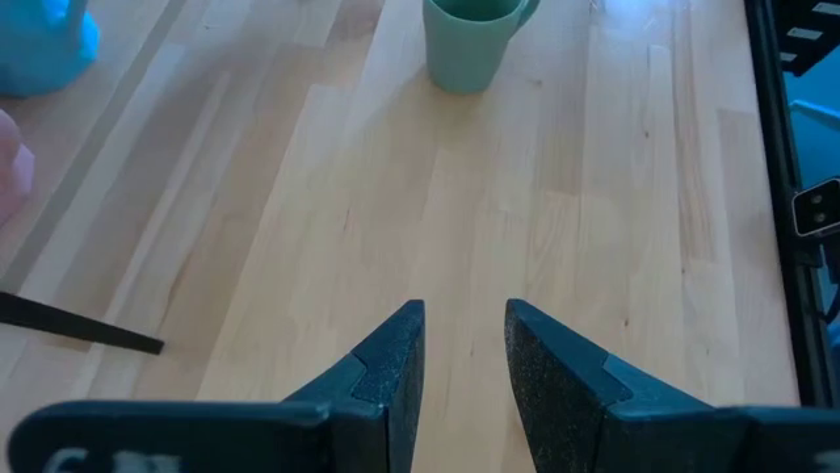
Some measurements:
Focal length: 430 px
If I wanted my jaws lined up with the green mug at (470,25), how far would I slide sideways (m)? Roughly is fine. Something like 0.03 m right.
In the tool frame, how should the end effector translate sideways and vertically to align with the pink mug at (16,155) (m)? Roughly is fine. The gripper should go 0.22 m left and 0.02 m up.
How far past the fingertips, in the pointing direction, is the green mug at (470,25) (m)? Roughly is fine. Roughly 0.29 m.
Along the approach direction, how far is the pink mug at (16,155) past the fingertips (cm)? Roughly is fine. About 12 cm.
